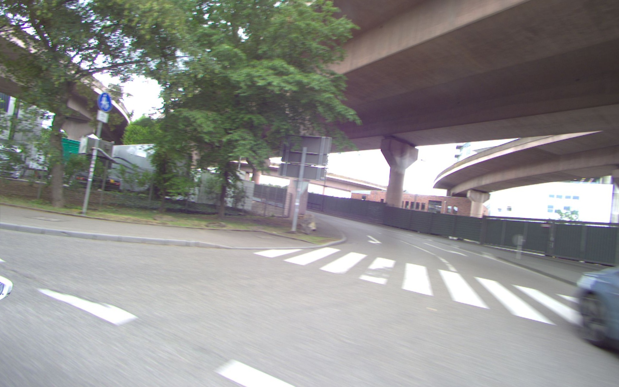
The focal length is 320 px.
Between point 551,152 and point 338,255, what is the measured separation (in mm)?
42026

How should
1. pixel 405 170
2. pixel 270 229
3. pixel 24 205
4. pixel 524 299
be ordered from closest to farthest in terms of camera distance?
1. pixel 524 299
2. pixel 24 205
3. pixel 270 229
4. pixel 405 170

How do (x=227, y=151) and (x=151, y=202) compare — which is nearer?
(x=227, y=151)

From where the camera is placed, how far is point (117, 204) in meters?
16.9

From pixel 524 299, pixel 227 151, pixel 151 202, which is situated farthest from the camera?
pixel 151 202

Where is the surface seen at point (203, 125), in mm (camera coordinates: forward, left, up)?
(11784, 3964, 2740)

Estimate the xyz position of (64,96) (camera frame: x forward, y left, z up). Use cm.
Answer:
(1190, 922, 379)

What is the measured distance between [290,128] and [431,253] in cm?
845

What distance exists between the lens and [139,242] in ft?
24.9

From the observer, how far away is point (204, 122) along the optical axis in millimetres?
11931

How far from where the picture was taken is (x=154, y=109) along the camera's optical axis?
14060 millimetres

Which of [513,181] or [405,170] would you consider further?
[513,181]

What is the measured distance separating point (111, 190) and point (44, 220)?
528 inches

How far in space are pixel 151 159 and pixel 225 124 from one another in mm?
6534

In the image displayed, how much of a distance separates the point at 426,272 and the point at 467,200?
65.7 m

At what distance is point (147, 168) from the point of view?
20878mm

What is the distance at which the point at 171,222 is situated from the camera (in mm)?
11759

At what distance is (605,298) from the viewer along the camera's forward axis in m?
4.46

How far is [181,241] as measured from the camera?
8.09m

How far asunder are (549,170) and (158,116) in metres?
46.2

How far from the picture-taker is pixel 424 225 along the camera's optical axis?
32.6 meters

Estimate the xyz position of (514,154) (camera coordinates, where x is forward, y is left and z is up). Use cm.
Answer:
(4352, -2783, 632)

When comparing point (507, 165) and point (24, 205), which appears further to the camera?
point (507, 165)
